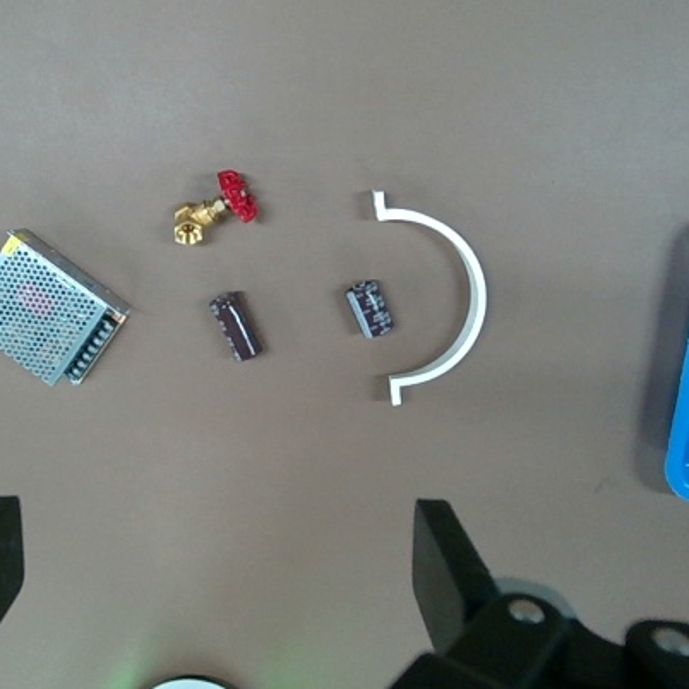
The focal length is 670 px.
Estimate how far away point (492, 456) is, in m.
0.644
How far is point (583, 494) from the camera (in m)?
0.644
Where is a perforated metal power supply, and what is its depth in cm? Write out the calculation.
Pixel: (38, 307)
Endpoints: (11, 356), (74, 266)
Apparent size = √((74 - 11)² + (356 - 266)²) = 110 px
Real size ≈ 10.5 cm
Depth = focal length × real size / apparent size = 670 × 10.5 / 110 = 64.0 cm
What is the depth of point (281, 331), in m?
0.637
